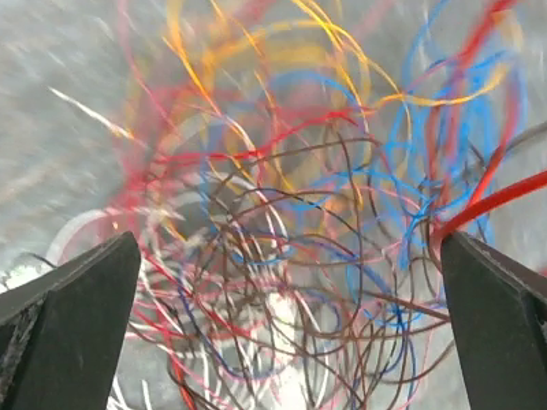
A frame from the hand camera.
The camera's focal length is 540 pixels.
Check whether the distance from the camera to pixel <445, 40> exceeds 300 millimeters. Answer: yes
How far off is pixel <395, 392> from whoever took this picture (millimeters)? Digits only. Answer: 389
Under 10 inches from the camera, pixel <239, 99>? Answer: no
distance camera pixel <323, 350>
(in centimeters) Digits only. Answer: 37.5
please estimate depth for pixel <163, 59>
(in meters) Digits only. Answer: 0.370
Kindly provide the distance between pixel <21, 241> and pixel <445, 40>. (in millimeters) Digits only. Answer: 350
